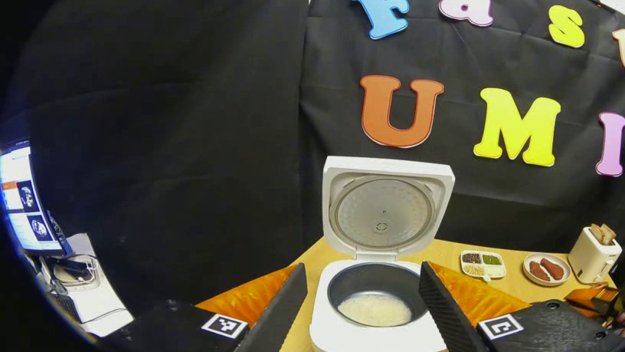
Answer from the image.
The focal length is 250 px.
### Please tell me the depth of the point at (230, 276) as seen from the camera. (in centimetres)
84.6 cm.

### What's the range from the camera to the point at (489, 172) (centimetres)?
Around 70.1 cm.

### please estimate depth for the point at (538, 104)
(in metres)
I'd estimate 0.542 m.

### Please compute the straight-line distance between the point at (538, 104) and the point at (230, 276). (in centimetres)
I'd say 136.0 cm.

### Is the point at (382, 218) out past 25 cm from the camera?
yes

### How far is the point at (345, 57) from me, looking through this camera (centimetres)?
The camera is 87.0 cm from the point at (345, 57).

